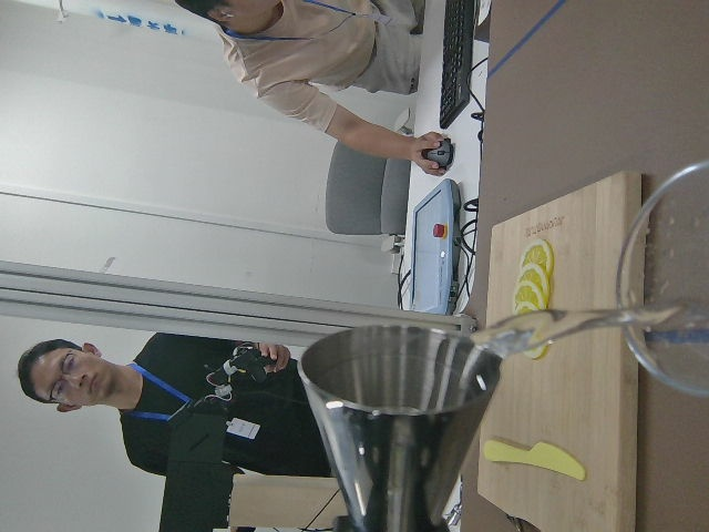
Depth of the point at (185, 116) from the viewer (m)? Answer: The point at (185, 116) sits about 2.617 meters away.
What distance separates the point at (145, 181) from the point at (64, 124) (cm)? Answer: I'd say 46.2 centimeters.
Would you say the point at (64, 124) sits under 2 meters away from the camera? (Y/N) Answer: N
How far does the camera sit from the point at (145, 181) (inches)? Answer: It's roughly 99.5 inches from the lens.
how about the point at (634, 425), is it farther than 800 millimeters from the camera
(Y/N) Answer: N
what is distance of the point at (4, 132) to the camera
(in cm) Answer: Roughly 241.9 centimeters from the viewpoint.
